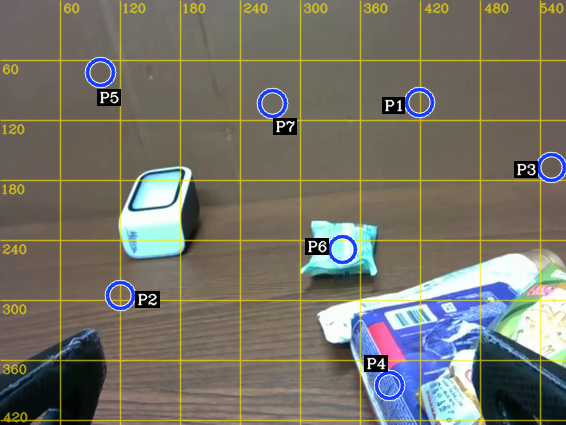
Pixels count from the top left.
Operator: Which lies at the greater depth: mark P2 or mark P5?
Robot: Mark P5.
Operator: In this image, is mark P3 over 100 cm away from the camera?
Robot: No.
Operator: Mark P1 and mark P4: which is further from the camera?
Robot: Mark P1.
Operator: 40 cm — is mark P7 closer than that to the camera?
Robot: No.
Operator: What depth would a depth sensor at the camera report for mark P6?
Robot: Roughly 42.4 cm.
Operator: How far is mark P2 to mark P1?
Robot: Roughly 48.2 cm.
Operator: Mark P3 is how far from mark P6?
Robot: Roughly 38.7 cm.
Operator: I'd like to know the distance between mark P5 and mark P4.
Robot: Roughly 60.2 cm.
